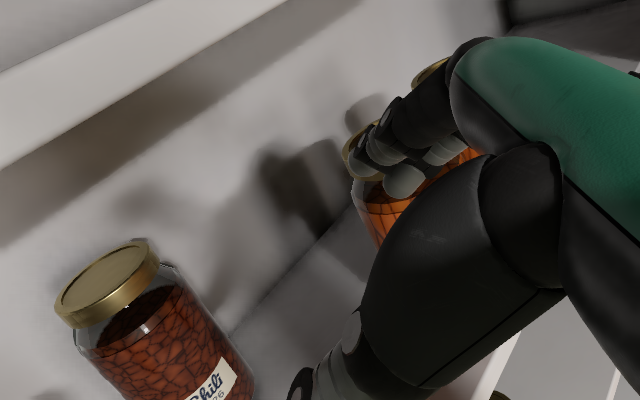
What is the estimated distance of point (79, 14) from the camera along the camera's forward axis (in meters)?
0.393

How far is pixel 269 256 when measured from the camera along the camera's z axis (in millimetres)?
547

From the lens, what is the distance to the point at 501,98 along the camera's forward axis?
0.368 ft

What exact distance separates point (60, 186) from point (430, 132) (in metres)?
0.332

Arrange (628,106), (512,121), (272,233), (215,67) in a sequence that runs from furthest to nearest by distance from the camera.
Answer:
(272,233) > (215,67) > (512,121) > (628,106)

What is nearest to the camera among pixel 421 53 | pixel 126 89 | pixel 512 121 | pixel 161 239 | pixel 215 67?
pixel 512 121

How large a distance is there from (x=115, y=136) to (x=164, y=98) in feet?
0.200

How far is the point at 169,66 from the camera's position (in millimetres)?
161

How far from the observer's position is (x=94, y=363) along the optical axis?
34.0 cm

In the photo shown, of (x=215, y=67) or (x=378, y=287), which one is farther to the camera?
(x=215, y=67)

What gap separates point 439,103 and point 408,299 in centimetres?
8.3

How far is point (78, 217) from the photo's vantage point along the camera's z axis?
39.9 centimetres

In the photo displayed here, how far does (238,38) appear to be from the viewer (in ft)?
1.651

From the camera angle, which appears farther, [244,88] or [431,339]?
[244,88]

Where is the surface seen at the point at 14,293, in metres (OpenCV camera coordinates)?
(-0.241, 0.074, 0.369)

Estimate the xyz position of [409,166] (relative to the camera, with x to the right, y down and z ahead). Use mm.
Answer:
(48, -18, 249)

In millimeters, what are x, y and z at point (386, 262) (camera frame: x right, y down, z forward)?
(16, 15, 112)

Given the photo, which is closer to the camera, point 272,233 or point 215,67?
point 215,67

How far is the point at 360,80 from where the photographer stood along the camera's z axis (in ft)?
2.115

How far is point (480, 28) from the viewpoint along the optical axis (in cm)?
87.4

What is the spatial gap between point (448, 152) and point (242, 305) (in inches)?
14.08

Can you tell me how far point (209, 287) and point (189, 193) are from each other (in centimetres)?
10.2

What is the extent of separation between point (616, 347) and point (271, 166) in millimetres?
484
